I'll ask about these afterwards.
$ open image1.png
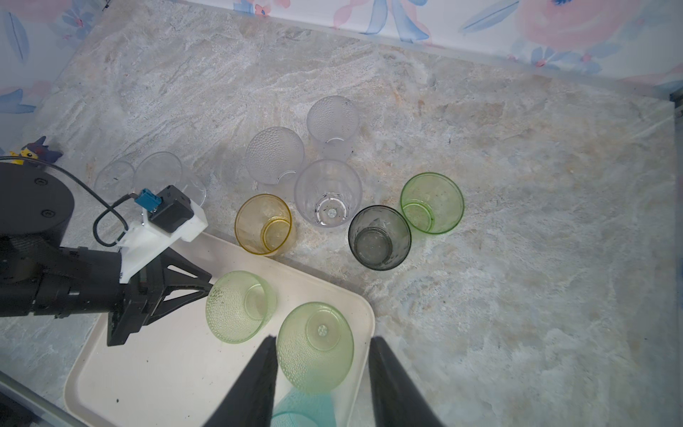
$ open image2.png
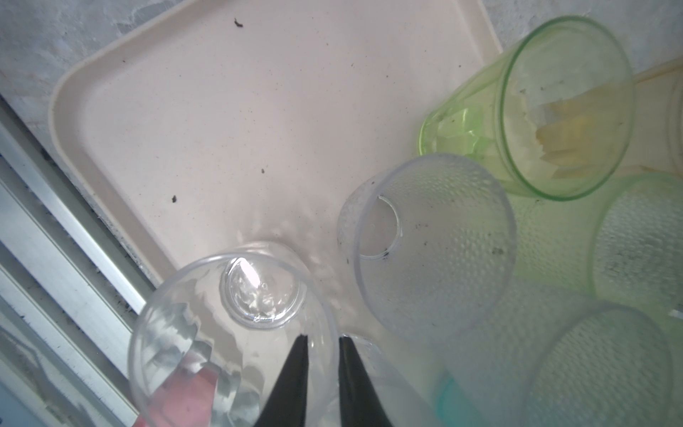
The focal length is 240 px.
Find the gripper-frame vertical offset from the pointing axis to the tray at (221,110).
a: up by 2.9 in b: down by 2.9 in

a

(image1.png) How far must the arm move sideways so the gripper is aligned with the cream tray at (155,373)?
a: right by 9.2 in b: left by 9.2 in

b

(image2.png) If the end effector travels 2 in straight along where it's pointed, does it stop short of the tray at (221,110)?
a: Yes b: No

a

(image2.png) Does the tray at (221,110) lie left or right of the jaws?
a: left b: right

a

